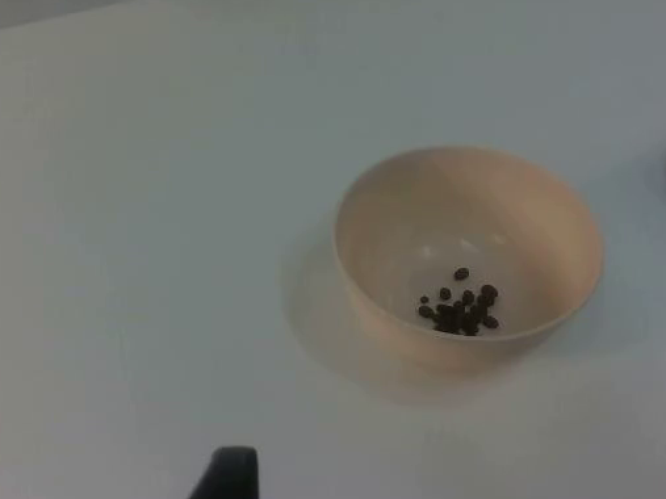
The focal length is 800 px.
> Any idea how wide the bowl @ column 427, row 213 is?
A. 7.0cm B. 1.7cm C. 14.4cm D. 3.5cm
C. 14.4cm
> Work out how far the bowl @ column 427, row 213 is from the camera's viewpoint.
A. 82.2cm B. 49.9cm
B. 49.9cm
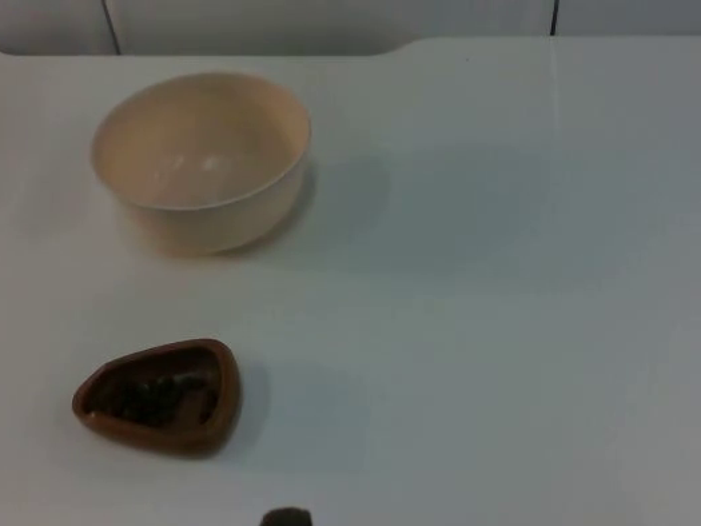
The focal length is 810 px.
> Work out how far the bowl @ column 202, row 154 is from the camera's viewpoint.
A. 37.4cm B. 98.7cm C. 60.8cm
C. 60.8cm
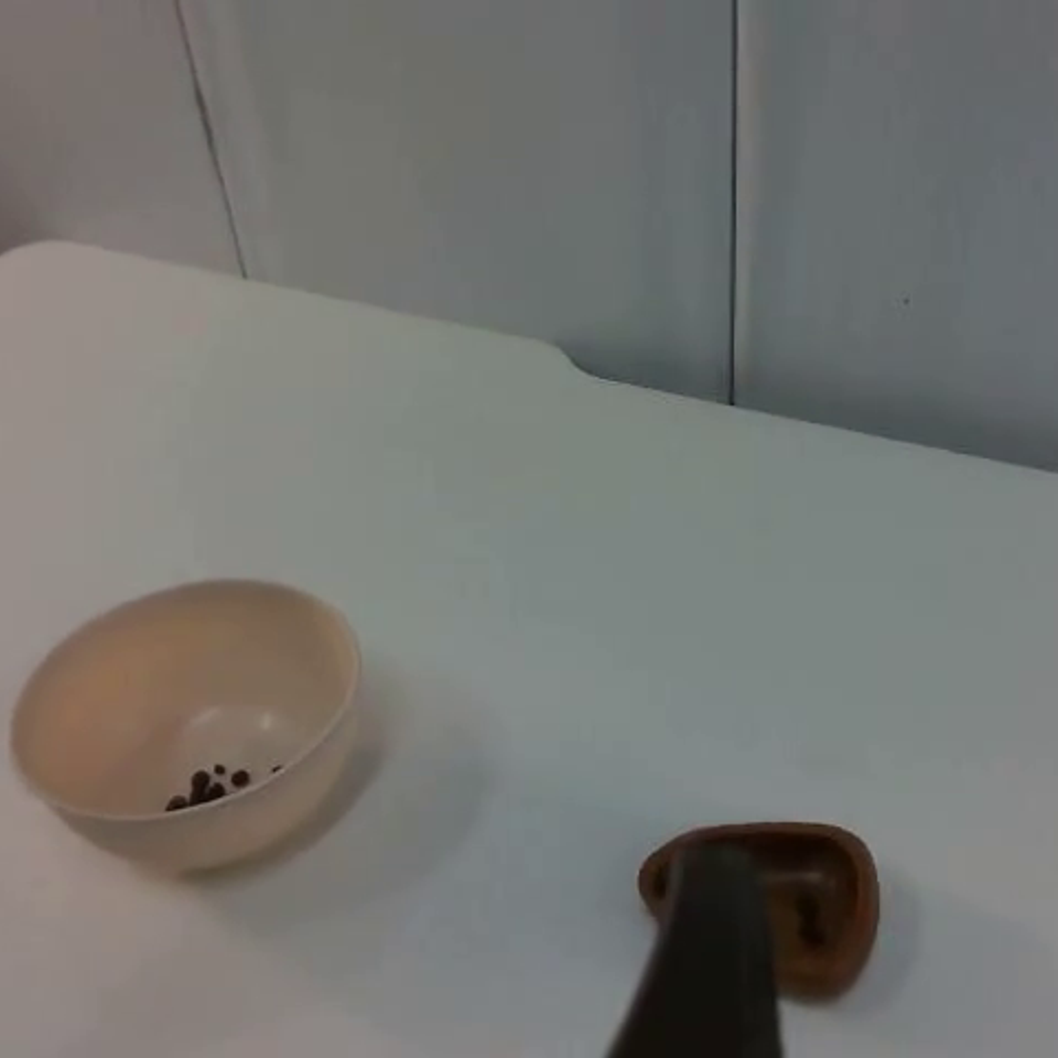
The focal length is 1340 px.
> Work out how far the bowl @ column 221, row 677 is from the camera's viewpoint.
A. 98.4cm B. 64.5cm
B. 64.5cm
